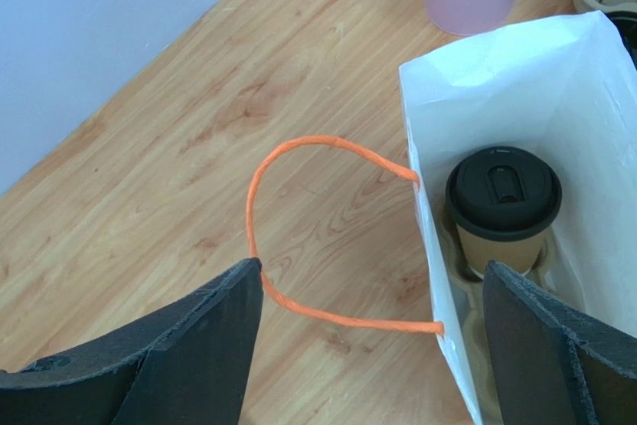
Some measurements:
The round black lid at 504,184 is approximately 3.5 in in width.
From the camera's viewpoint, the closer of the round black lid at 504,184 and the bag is the bag.
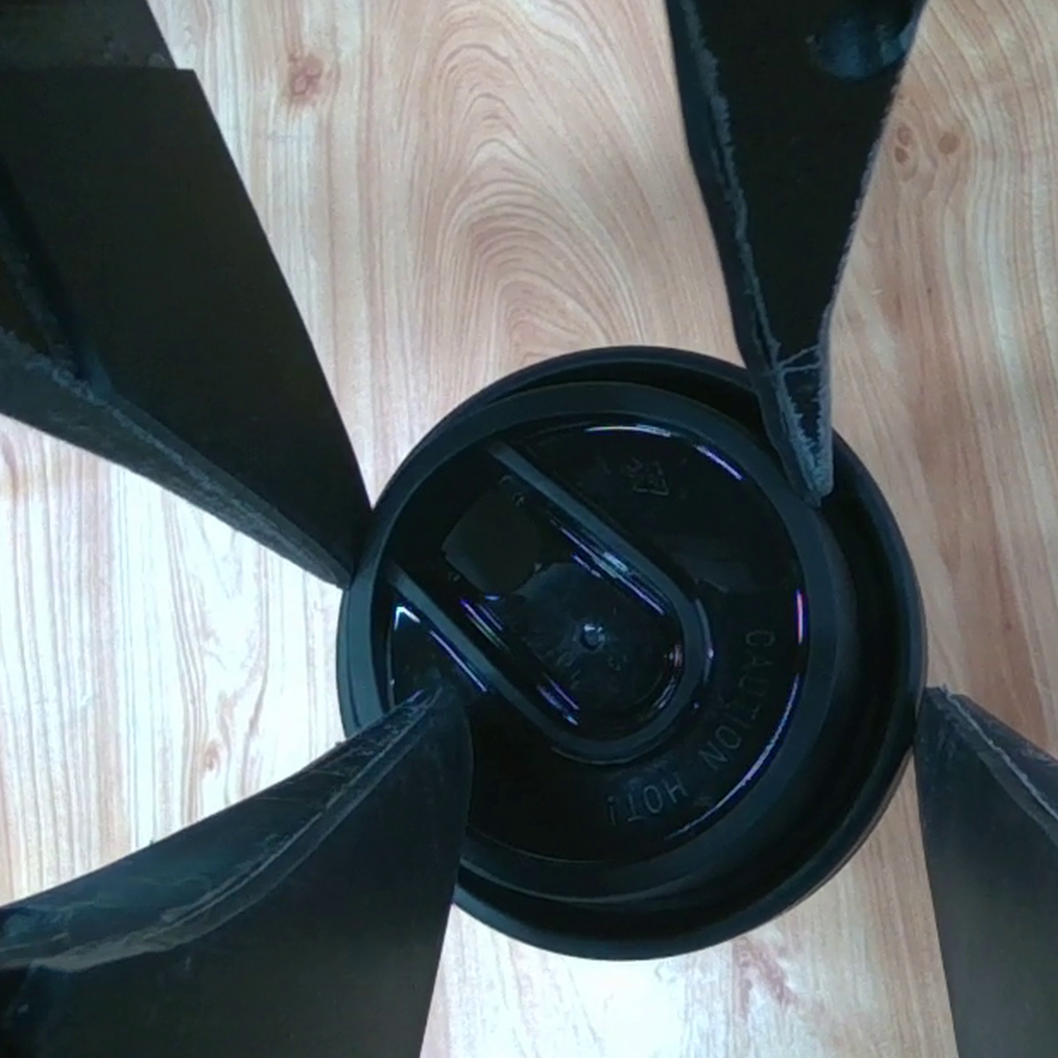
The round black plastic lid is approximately 2.5 in in width.
